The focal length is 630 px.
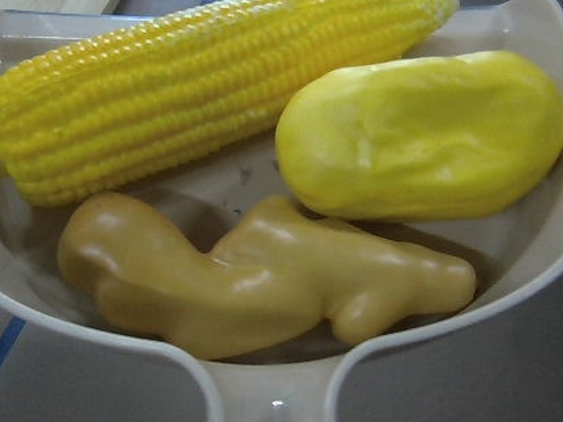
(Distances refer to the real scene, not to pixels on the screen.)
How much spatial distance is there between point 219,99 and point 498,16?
11.4cm

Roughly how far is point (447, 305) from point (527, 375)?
31.2 centimetres

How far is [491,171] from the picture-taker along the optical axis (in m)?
0.19

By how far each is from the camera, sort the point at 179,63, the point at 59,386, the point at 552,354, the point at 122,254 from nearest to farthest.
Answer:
the point at 122,254, the point at 179,63, the point at 59,386, the point at 552,354

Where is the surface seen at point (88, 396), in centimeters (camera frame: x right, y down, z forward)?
(-12.2, 11.8, 39.0)

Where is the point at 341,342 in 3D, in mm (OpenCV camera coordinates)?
(17, 39, 187)

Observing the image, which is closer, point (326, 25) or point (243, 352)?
point (243, 352)

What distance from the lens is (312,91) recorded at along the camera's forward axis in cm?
19.9

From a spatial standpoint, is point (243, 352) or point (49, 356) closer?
point (243, 352)

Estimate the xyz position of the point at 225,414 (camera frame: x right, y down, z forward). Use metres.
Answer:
(-0.013, 0.047, 0.144)

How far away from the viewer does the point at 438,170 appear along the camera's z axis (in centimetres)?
19.1

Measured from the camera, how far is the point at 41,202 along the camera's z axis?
200 mm

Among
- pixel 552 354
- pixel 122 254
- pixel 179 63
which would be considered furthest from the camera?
pixel 552 354

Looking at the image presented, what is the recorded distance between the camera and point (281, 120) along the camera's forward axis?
0.664 feet

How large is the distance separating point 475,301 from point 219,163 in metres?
0.10

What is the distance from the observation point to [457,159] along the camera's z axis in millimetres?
191

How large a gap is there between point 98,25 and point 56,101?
0.06 metres

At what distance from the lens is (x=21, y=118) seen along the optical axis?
19.0 centimetres

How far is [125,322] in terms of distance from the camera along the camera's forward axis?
18.1cm

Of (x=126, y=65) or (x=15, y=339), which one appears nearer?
(x=126, y=65)

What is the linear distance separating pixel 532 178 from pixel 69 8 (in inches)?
18.74

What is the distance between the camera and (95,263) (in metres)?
0.18

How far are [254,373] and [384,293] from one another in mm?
50
